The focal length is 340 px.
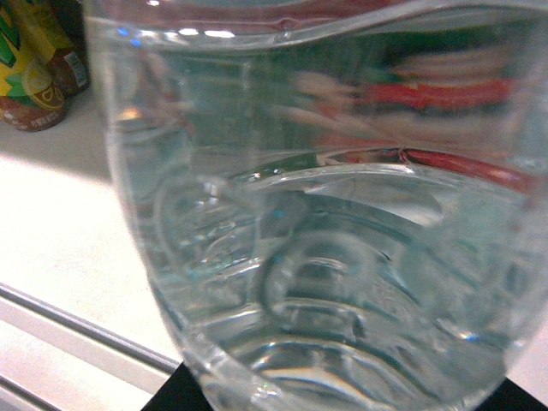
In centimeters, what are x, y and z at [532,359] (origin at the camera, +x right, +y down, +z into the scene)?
(12.8, 7.4, 17.3)

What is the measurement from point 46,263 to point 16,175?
0.130m

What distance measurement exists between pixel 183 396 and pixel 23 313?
0.216m

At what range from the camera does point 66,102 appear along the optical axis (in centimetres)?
38.7

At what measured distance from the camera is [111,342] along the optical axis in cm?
20.9

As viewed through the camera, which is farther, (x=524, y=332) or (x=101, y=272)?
(x=101, y=272)

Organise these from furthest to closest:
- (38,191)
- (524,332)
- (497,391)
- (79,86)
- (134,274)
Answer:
(79,86) → (38,191) → (134,274) → (524,332) → (497,391)

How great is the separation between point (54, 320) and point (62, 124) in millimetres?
245

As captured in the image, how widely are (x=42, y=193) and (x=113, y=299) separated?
14.7 cm

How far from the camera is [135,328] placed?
208 mm

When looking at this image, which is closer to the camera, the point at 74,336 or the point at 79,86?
the point at 74,336

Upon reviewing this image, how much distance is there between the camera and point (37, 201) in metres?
0.294

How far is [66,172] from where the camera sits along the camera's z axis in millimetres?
317

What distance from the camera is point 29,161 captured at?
0.333m

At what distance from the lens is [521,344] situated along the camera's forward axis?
0.574 ft

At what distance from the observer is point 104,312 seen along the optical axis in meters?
0.217

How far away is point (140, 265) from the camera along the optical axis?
238 mm

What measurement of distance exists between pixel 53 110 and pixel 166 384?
388 mm

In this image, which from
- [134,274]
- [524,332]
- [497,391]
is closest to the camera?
[497,391]

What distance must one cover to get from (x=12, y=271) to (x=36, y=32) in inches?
10.15

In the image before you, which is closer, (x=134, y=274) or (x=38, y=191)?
(x=134, y=274)

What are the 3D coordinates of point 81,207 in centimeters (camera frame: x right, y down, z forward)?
(-16.5, -0.5, 28.3)

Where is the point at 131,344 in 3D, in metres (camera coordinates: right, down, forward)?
(-0.089, 0.079, 0.205)
